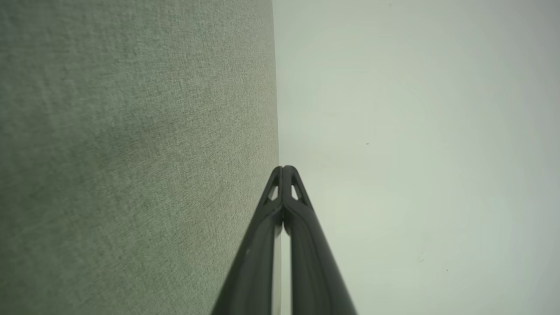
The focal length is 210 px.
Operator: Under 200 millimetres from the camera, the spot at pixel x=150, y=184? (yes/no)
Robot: Yes
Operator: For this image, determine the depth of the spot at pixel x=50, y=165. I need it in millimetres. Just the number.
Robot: 76
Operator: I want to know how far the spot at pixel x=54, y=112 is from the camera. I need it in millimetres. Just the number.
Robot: 75
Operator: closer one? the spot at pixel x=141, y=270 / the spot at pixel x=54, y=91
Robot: spot at pixel x=54, y=91
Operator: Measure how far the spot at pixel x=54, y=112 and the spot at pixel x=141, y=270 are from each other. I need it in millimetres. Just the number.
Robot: 96
